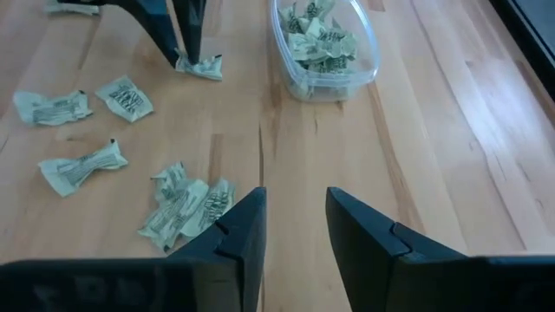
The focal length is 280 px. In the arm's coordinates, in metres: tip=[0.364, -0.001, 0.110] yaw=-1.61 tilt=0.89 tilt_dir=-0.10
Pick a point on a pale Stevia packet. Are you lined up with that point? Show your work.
Pale Stevia packet: at (127, 102)
Where the gripper would land if lowered vertically: (276, 260)
Error right in the picture: about -0.138 m
Error up in the picture: about 0.131 m
Picture right, in the arm's axes = (cos(yaw), sin(yaw)) = (cos(-1.61), sin(-1.61)) = (-0.039, -0.999)
Picture up, in the arm's axes = (-sin(yaw), cos(yaw)) = (0.999, -0.039)
Move = error right * picture right + error up * picture up = -0.138 * (-0.039, -0.999) + 0.131 * (0.999, -0.039) = (0.136, 0.133) m
Goal = tip + move = (0.364, -0.001) + (0.136, 0.133) = (0.500, 0.132) m
Length of the move = sqrt(0.136^2 + 0.133^2) = 0.190 m
Lined up (within 0.02 m)? 0.190 >= 0.02, so no
